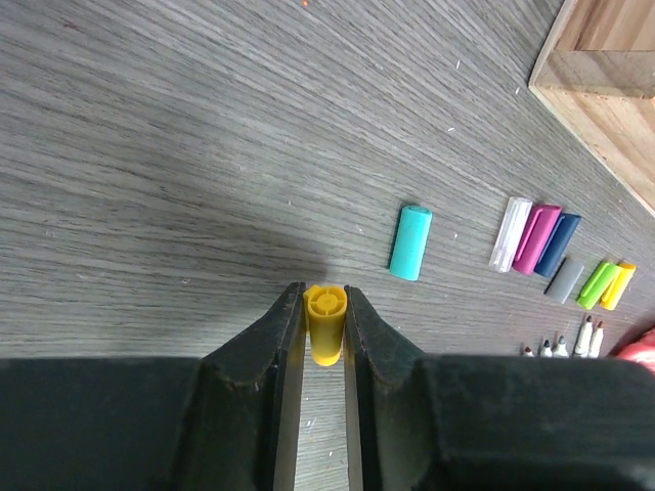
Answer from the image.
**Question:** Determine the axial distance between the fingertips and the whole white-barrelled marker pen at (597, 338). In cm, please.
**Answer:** 8.7

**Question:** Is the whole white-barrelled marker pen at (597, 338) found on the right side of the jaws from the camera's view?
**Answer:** yes

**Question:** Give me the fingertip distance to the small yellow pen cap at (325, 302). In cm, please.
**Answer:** 2.4

